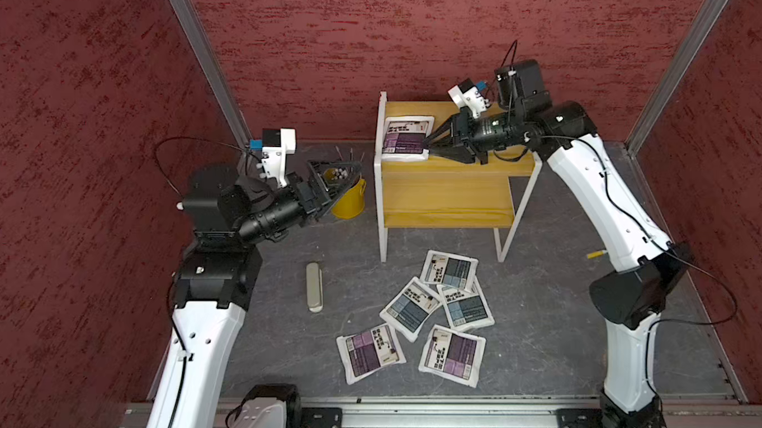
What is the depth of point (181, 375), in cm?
41.4
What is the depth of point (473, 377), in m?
0.810
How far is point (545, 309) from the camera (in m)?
0.914
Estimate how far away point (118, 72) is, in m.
0.747
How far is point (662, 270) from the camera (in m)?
0.551
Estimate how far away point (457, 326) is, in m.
0.874
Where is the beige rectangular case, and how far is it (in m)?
(315, 279), 0.912 m
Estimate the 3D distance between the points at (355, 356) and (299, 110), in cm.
69.9
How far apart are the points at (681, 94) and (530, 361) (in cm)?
78.5
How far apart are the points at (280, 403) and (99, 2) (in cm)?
74.6
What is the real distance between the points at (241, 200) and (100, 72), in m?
0.453
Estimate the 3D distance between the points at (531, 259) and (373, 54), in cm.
64.9
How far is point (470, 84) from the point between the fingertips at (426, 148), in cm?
13.9
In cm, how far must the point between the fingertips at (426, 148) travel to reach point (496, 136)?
14.0
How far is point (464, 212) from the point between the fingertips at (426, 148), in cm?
21.1
